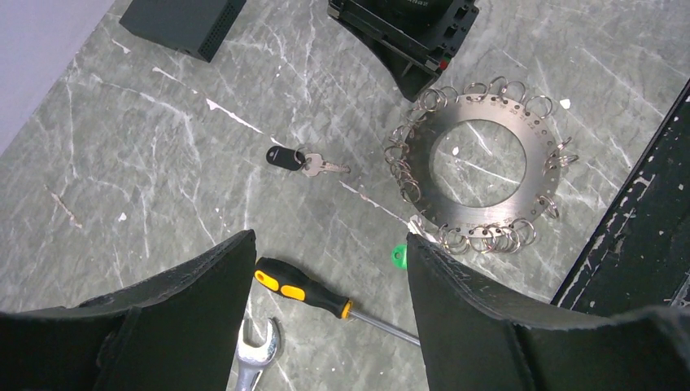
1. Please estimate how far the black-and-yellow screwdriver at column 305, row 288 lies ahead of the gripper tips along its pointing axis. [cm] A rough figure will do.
6 cm
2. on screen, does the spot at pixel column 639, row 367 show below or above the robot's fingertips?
below
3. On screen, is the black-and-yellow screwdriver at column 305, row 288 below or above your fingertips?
below
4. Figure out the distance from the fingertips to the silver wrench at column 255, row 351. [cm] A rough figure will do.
24 cm
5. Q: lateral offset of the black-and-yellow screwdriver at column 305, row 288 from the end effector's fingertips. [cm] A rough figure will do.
3 cm to the left
